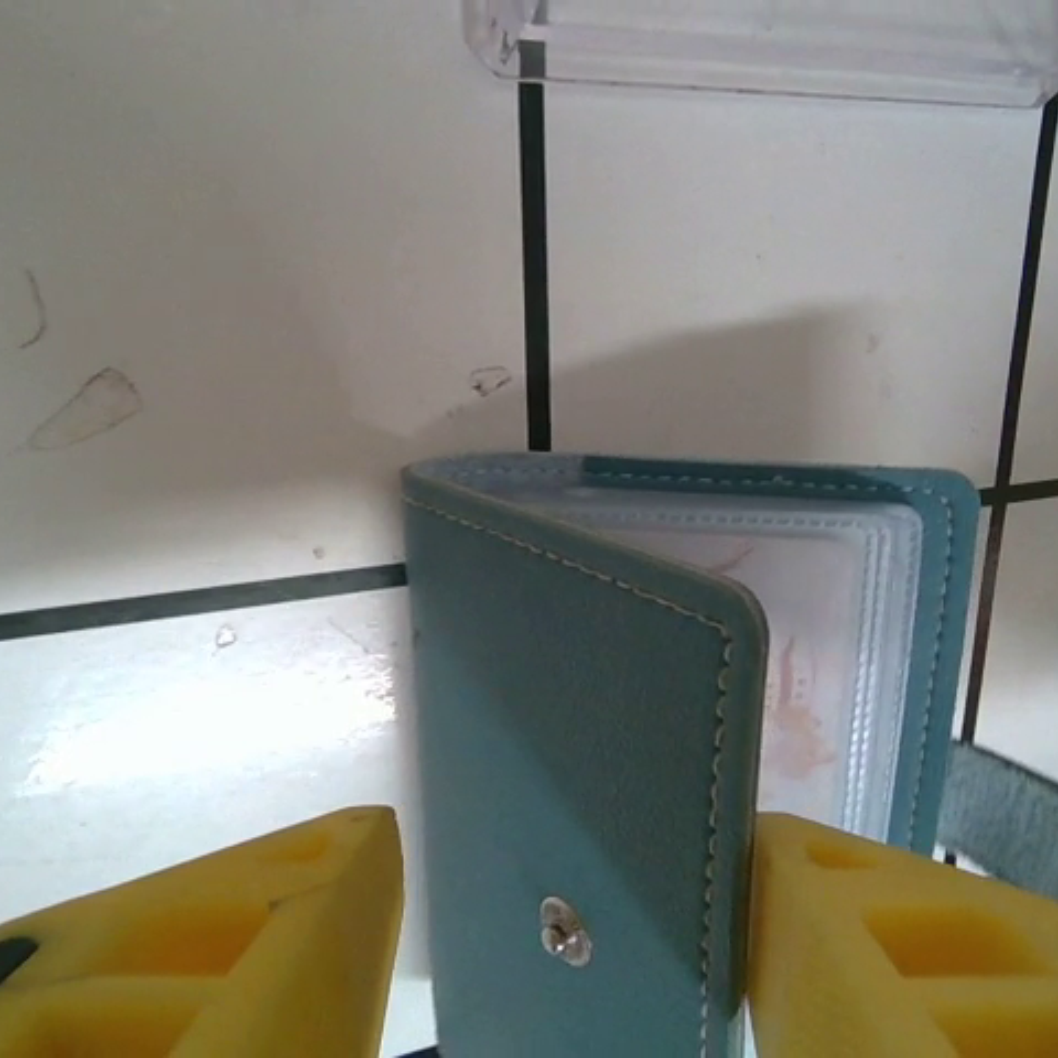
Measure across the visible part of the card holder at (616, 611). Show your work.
True size ~ 8.0 cm
Edge pixels: (422, 756), (944, 756)
Size in the image = 944 - 422 = 522 px
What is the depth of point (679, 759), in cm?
8.2
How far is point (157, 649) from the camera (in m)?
0.13
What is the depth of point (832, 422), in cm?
16.0
